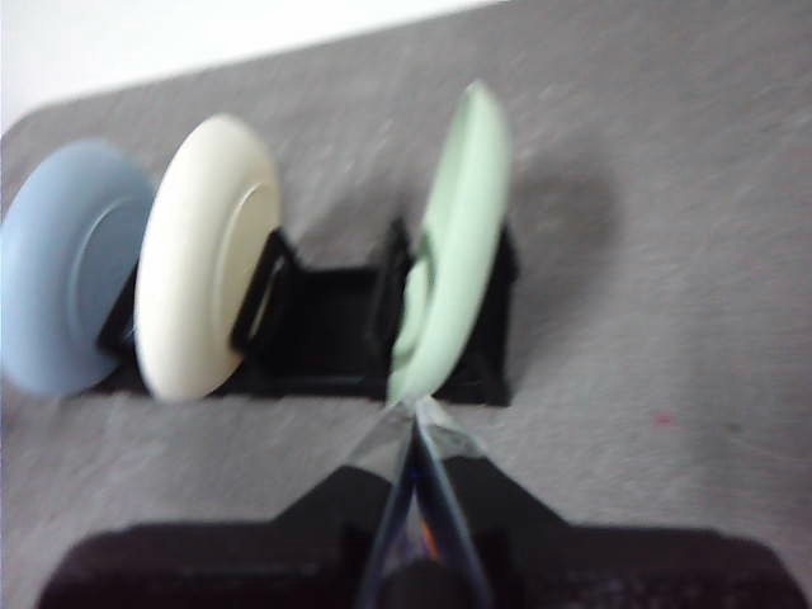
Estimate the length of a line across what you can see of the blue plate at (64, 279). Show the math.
Physical size ~ 18.7 cm
Opposite edges: (37, 394), (91, 140)
Size in pixels = sqrt((91 - 37)**2 + (394 - 140)**2) = 260 px
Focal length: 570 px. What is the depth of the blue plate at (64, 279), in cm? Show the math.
Depth = focal length * physical size / size in pixels = 570 * 18.7 / 260 = 41.0 cm
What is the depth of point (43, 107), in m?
0.91
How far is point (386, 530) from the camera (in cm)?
8.8
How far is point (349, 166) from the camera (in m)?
0.58
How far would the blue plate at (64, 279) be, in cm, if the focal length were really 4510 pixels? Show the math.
Depth = focal length * physical size / size in pixels = 4510 * 18.7 / 260 = 324.4 cm
